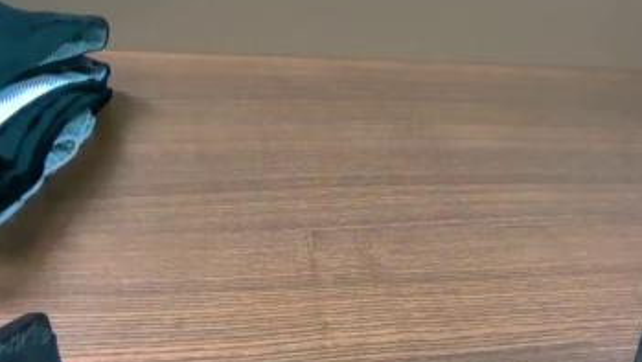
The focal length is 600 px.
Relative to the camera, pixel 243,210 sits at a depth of 0.404m.
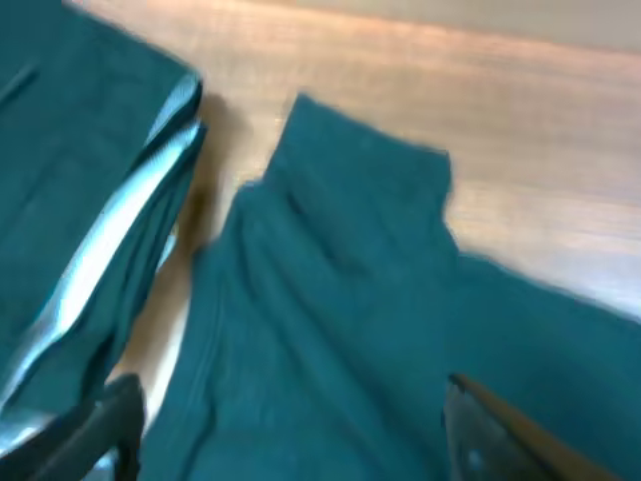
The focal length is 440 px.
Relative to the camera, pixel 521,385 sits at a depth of 0.312m.
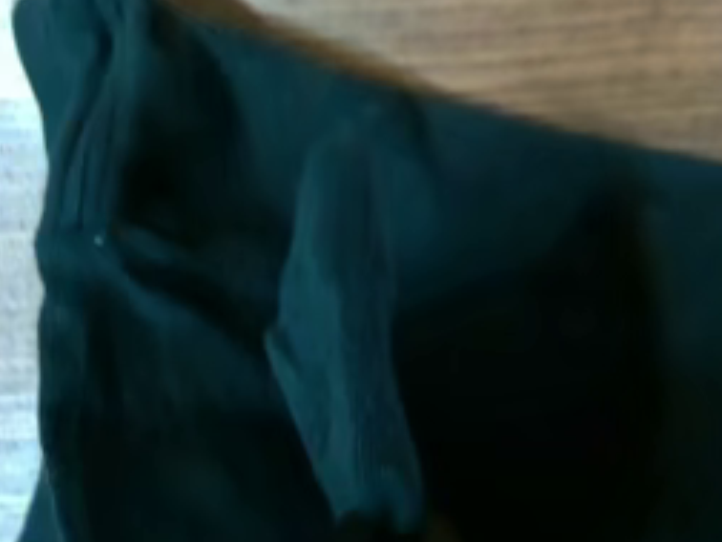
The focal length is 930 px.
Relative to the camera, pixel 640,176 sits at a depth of 0.194m.
